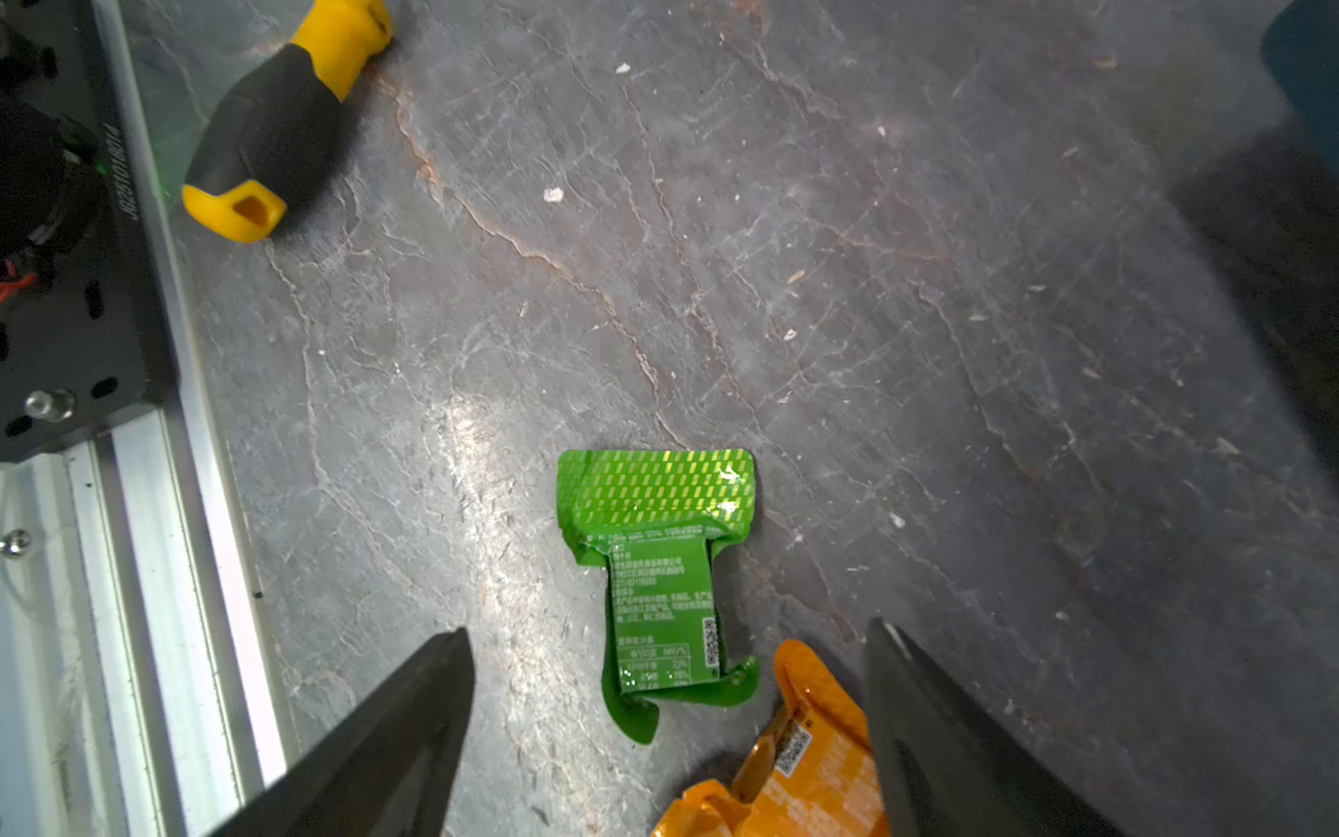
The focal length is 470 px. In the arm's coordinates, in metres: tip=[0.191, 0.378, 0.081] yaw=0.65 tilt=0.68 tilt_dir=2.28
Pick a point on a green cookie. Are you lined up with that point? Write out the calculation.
Green cookie: pixel (660, 602)
Where the gripper would land if lowered straight down: (669, 620)
Offset right in the picture ~ -0.003 m
Offset up in the picture ~ 0.005 m
Picture right, in the arm's axes = (cos(yaw), sin(yaw)) = (cos(0.65), sin(0.65)) = (0.796, 0.605)
Picture up, in the arm's axes = (-sin(yaw), cos(yaw)) = (-0.605, 0.796)
Move = offset right * picture right + offset up * picture up = -0.003 * (0.796, 0.605) + 0.005 * (-0.605, 0.796) = (-0.005, 0.002) m
Goal = tip + move = (0.191, 0.378) + (-0.005, 0.002) = (0.186, 0.380) m
Length of the move = sqrt((-0.005)**2 + 0.002**2) = 0.005 m
Lined up (within 0.02 m)? 0.005 < 0.02, so yes
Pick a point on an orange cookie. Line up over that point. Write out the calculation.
Orange cookie: pixel (797, 768)
Where the gripper would land if lowered straight down: (669, 620)
Offset right in the picture ~ 0.038 m
Offset up in the picture ~ -0.038 m
Picture right, in the arm's axes = (cos(yaw), sin(yaw)) = (cos(0.65), sin(0.65)) = (0.796, 0.605)
Picture up, in the arm's axes = (-sin(yaw), cos(yaw)) = (-0.605, 0.796)
Move = offset right * picture right + offset up * picture up = 0.038 * (0.796, 0.605) + (-0.038) * (-0.605, 0.796) = (0.053, -0.007) m
Goal = tip + move = (0.191, 0.378) + (0.053, -0.007) = (0.244, 0.371) m
Length of the move = sqrt(0.053**2 + (-0.007)**2) = 0.053 m
Lined up to begin with (within 0.02 m)? 0.053 >= 0.02, so no
